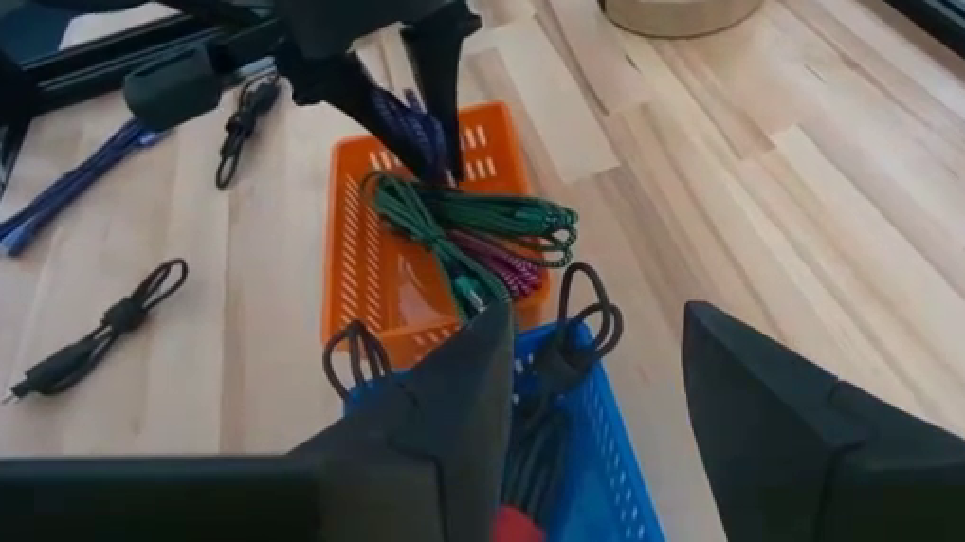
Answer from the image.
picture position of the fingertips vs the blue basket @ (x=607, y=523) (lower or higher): Higher
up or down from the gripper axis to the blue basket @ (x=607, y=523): Down
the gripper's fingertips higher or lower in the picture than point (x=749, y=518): Higher
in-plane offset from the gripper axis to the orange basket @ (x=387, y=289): Left: 0.106 meters, down: 0.112 meters
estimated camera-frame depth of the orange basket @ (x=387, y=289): 0.372 meters
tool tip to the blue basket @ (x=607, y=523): 0.201 meters
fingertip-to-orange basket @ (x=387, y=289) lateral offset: Left: 0.106 meters
